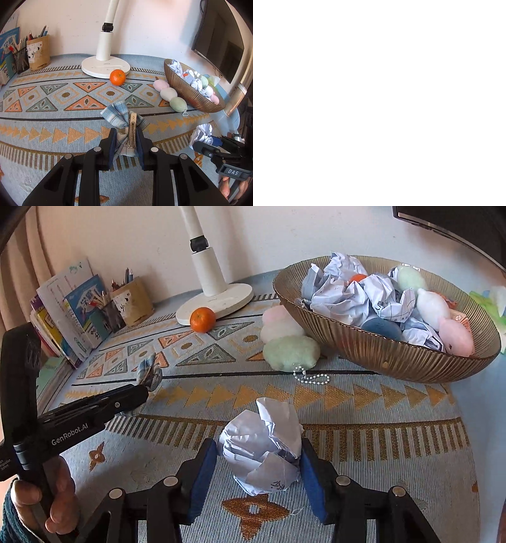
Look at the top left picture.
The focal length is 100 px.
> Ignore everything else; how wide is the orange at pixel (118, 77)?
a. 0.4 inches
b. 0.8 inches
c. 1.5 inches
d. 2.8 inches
c. 1.5 inches
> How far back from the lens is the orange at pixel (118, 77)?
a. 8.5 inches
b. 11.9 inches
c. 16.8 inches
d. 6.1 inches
a. 8.5 inches
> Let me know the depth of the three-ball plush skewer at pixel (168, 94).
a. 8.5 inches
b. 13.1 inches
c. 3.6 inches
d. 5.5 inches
a. 8.5 inches
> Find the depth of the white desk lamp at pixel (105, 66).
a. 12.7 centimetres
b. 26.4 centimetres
b. 26.4 centimetres
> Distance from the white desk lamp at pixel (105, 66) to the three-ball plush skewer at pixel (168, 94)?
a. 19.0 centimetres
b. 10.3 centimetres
a. 19.0 centimetres
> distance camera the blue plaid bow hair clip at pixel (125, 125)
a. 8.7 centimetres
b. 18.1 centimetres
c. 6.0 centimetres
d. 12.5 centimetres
d. 12.5 centimetres
